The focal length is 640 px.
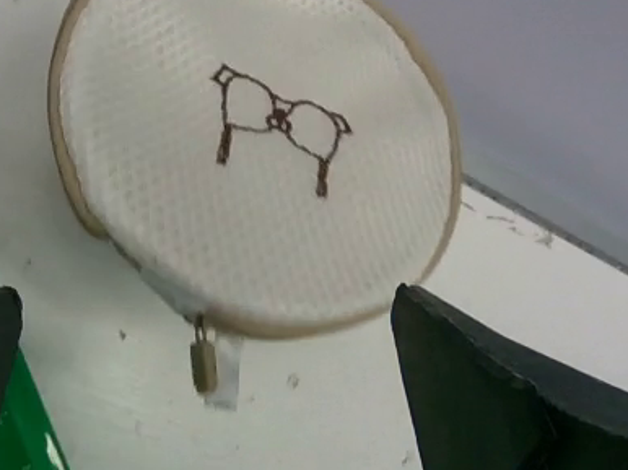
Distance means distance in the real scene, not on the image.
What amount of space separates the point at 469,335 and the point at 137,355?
0.216 m

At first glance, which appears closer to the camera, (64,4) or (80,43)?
(80,43)

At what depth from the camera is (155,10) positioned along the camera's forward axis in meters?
0.211

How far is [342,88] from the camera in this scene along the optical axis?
0.794 ft

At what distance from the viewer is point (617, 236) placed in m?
0.531

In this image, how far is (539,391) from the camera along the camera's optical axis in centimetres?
9.2

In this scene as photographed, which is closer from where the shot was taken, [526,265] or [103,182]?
[103,182]

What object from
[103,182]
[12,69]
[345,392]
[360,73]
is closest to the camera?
[103,182]

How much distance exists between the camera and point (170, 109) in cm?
20.4

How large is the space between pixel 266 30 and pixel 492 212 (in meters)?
0.268

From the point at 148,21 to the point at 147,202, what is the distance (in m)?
0.065

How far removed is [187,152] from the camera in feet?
0.665

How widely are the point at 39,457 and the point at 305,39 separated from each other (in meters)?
0.178

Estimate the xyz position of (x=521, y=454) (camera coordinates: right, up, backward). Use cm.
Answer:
(2.8, -3.0, -9.1)

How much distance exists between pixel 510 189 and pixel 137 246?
0.345 m

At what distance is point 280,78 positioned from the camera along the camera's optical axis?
229 mm

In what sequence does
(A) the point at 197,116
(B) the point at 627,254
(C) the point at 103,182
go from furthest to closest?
(B) the point at 627,254 > (A) the point at 197,116 > (C) the point at 103,182

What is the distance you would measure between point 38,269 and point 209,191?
0.120 meters

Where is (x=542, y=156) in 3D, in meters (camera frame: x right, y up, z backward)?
(0.158, 0.055, -0.455)

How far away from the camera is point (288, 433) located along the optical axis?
0.337 metres

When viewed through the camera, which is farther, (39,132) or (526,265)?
(526,265)

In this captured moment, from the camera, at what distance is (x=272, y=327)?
0.205 m

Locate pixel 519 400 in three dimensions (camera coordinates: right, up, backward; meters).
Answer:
(0.028, -0.023, -0.091)
